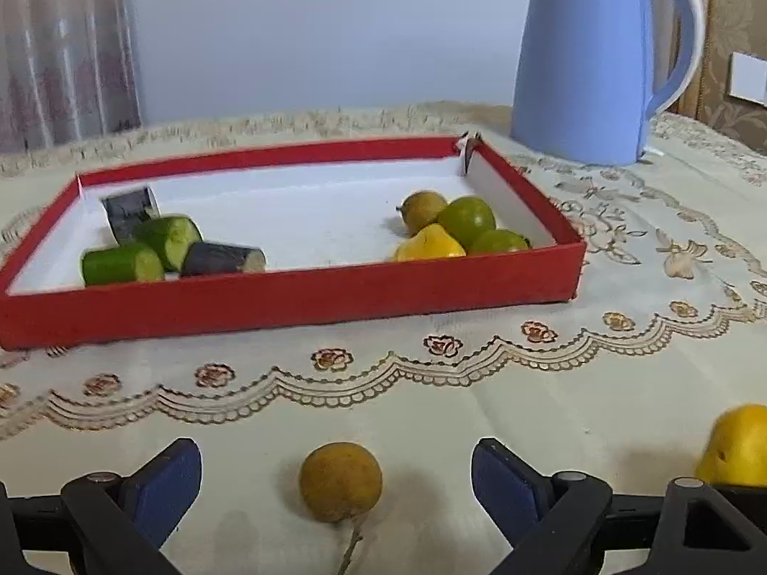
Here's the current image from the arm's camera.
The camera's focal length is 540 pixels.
Reading the image from right to left, which do you come to first, the light blue kettle or the small brown round fruit near [341, 481]?
A) the small brown round fruit B) the light blue kettle
B)
Where would you grab the light blue kettle, its right or left side, to pull it out toward the nearest side edge of the image?
A) right B) left
A)
Suppose a depth sensor read the light blue kettle as exactly as far away as the small brown round fruit near [341, 481], and the reading for the small brown round fruit near [341, 481] was accurate. Was the reading for the light blue kettle too low or too high?
A) too low B) too high
A)
Cropping slivers off the image's upper edge, which object is lost sooner, the small brown round fruit near [341, 481] or the light blue kettle?
A) the light blue kettle B) the small brown round fruit
A)
If something moved straight from the lens to each object at the same pace, which trip, to the light blue kettle or the small brown round fruit near [341, 481], would be quicker?
A) the small brown round fruit B) the light blue kettle
A)
